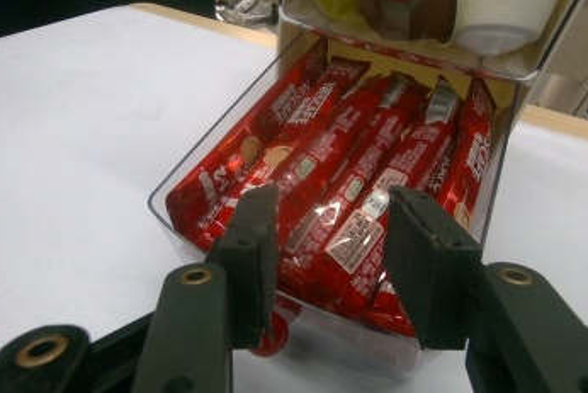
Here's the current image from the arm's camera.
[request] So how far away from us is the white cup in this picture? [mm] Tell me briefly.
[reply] Estimated at 144 mm.
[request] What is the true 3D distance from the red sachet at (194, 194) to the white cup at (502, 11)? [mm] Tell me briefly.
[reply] Straight line: 142 mm.
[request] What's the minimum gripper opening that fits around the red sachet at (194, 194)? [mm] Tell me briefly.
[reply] About 17 mm, judging by the image.
